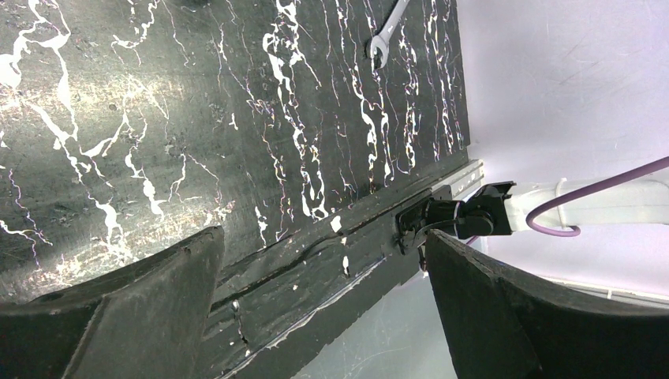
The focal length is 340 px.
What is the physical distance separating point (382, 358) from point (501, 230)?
0.866ft

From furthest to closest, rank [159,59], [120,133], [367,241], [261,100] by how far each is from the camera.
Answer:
[367,241] > [261,100] > [159,59] > [120,133]

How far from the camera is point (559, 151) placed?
693 mm

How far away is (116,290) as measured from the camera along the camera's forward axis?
0.255ft

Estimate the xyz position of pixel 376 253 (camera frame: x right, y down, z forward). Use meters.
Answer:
(0.072, 0.090, 0.511)

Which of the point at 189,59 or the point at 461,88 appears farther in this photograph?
the point at 461,88

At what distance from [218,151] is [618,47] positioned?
2.300 ft

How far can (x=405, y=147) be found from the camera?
566 millimetres

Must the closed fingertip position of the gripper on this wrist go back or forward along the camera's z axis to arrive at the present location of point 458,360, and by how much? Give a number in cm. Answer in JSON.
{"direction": "back", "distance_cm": 3.9}

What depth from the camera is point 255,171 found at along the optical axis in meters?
0.35

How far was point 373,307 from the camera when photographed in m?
0.50

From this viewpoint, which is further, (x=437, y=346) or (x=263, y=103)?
(x=437, y=346)

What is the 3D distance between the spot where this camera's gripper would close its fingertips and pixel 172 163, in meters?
0.19

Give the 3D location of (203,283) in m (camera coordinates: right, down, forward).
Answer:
(-0.046, 0.033, 0.124)

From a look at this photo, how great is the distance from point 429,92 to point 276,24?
1.167 ft

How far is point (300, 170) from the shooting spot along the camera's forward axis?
1.294 feet

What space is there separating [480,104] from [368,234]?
464mm

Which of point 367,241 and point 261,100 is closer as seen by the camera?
point 261,100

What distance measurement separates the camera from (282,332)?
14.86 inches

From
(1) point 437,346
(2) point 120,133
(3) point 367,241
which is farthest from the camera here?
(1) point 437,346

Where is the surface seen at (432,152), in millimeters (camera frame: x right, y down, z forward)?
(195, -75, 638)

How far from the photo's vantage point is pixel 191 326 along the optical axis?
114mm

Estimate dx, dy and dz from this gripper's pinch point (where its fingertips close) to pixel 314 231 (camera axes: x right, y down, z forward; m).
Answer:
(-0.015, 0.030, 0.274)

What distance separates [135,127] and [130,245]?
0.09 meters

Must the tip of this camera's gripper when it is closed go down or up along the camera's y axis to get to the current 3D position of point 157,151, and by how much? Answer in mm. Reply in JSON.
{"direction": "up", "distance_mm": 51}

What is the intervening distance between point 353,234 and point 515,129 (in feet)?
1.61

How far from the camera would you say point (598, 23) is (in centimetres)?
59.6
